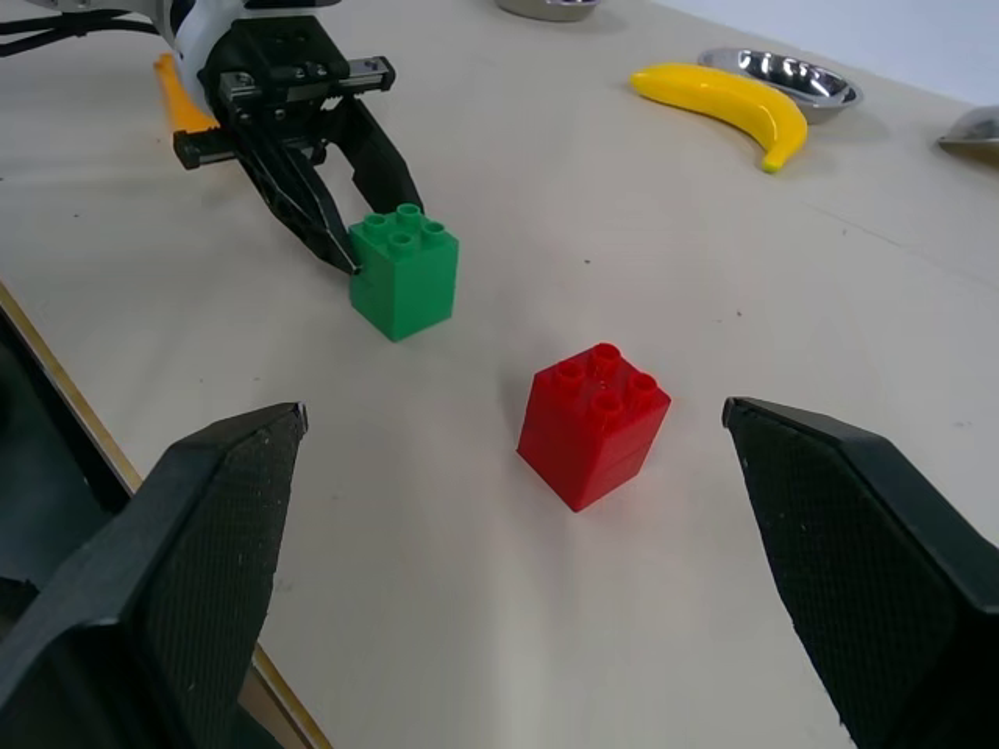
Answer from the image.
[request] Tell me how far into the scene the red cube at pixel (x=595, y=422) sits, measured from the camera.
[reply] 17.7 cm
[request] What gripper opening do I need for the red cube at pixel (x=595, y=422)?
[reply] 4.9 cm
